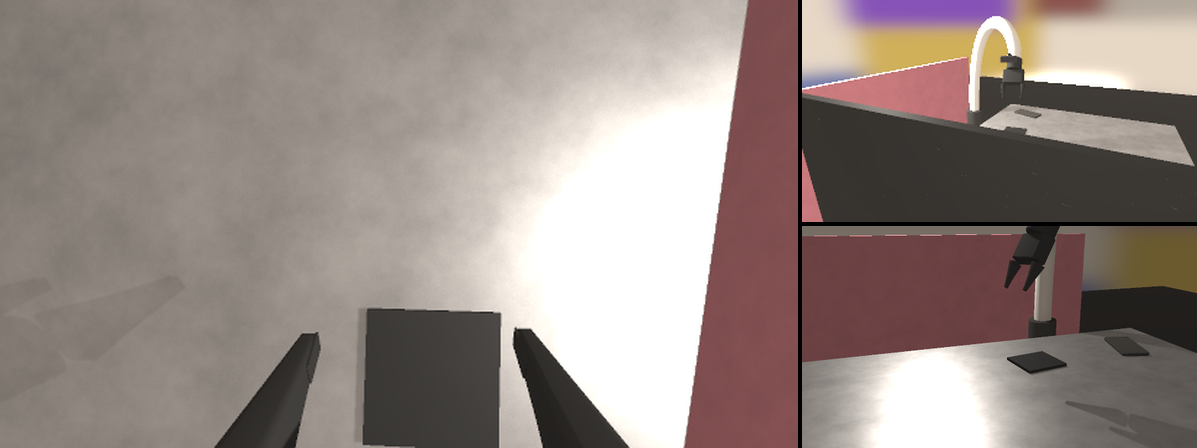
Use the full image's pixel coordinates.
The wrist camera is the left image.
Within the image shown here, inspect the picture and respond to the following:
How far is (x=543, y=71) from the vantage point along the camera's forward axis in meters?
0.34

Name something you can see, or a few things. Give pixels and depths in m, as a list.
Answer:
- tile (432, 378): 0.319 m

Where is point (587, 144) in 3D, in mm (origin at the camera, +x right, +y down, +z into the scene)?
(146, -62, 328)

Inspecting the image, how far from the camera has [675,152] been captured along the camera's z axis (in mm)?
321

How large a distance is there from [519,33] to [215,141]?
25.9cm

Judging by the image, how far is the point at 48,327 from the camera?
35.9 cm

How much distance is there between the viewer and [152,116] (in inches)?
14.34

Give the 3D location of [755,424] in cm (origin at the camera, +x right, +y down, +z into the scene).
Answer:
(54.8, 30.8, 62.4)

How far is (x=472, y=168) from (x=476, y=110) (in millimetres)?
46

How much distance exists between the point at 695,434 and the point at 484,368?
712mm

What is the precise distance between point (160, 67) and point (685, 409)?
1.613 feet

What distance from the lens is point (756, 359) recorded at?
64.5 cm

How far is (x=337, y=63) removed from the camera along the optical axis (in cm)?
35.2

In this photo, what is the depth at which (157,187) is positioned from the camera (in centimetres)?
35.9

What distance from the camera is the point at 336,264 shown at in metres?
0.34
